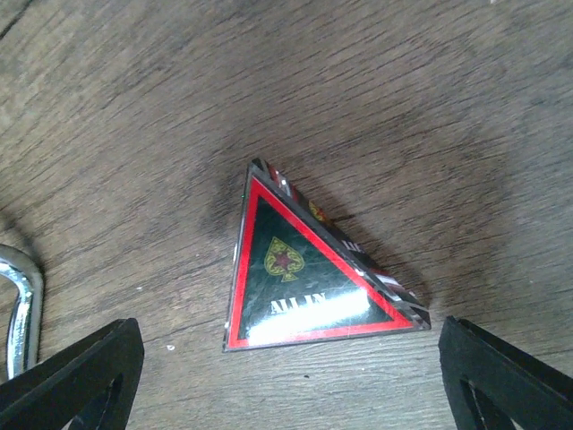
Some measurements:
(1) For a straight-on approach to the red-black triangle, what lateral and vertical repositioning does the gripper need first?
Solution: Right 0.003 meters, then up 0.008 meters.
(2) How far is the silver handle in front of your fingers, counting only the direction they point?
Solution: ~0.042 meters.
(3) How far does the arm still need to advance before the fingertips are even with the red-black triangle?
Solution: ~0.010 meters.
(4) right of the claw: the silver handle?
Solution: Nope.
